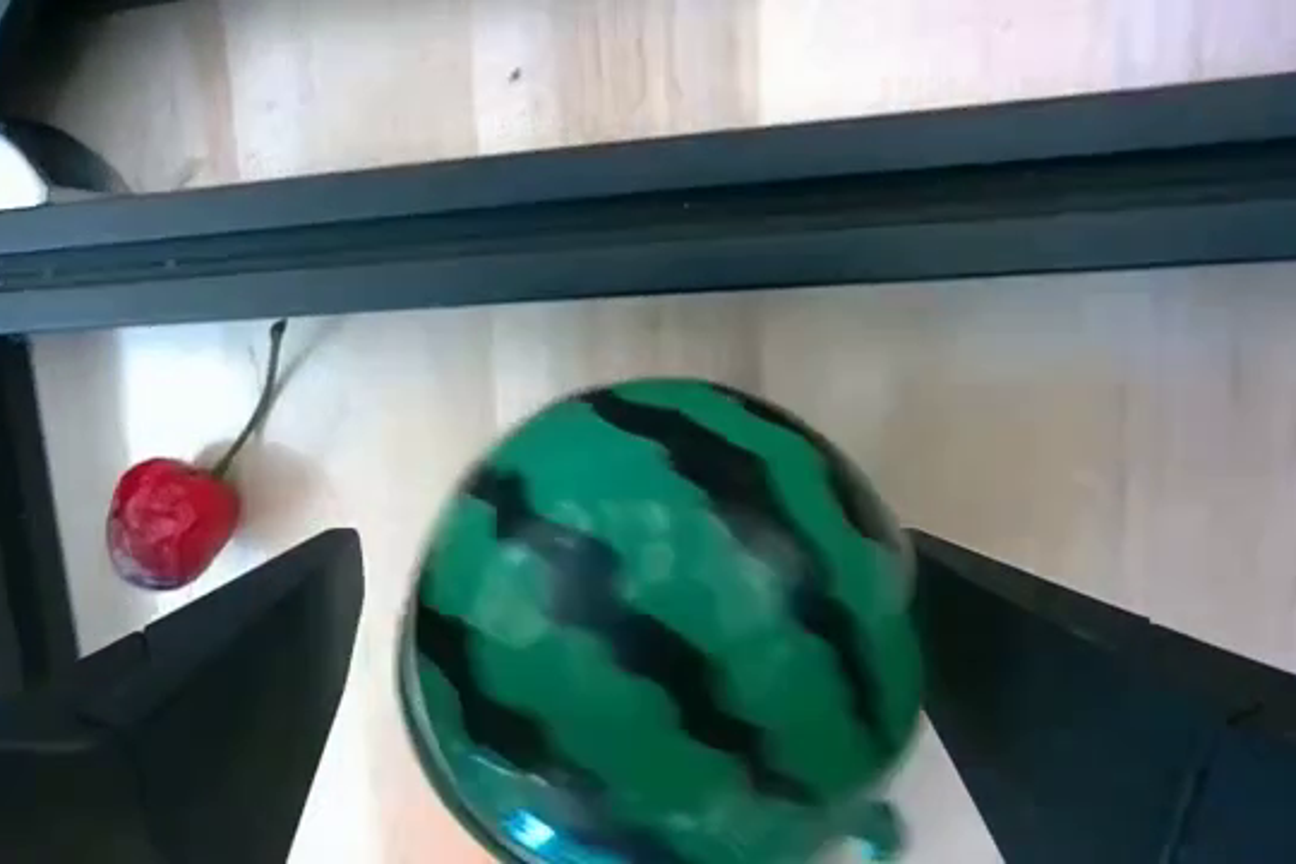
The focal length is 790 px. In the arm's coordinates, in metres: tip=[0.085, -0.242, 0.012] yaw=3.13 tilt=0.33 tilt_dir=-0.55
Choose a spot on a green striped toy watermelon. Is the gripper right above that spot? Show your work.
Green striped toy watermelon: pixel (661, 610)
Spot straight below the gripper: (646, 563)
Gap right in the picture ≈ 0.008 m
Gap up in the picture ≈ 0.008 m (measured parallel to the ground, though from here the point appears below the landing spot)
Picture right, in the arm's axes = (cos(yaw), sin(yaw)) = (cos(3.13), sin(3.13)) = (-1.000, 0.012)
Picture up, in the arm's axes = (-sin(yaw), cos(yaw)) = (-0.012, -1.000)
Move = gap right · picture right + gap up · picture up = 0.008 · (-1.000, 0.012) + 0.008 · (-0.012, -1.000) = (-0.008, -0.008) m
Goal = tip + move = (0.085, -0.242) + (-0.008, -0.008) = (0.077, -0.250) m
Distance to move = √((-0.008)² + (-0.008)²) = 0.011 m
Lined up (within 0.02 m)? 0.011 < 0.02, so yes
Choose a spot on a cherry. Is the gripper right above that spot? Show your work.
Cherry: pixel (166, 519)
Spot straight below the gripper: (646, 563)
Gap right in the picture ≈ -0.083 m
Gap up in the picture ≈ -0.001 m
Picture right, in the arm's axes = (cos(yaw), sin(yaw)) = (cos(3.13), sin(3.13)) = (-1.000, 0.012)
Picture up, in the arm's axes = (-sin(yaw), cos(yaw)) = (-0.012, -1.000)
Move = gap right · picture right + gap up · picture up = -0.083 · (-1.000, 0.012) + (-0.001) · (-0.012, -1.000) = (0.083, 0.000) m
Goal = tip + move = (0.085, -0.242) + (0.083, 0.000) = (0.168, -0.242) m
Distance to move = √(0.083² + 0.000²) = 0.083 m
Lined up (within 0.02 m)? 0.083 ≥ 0.02, so no
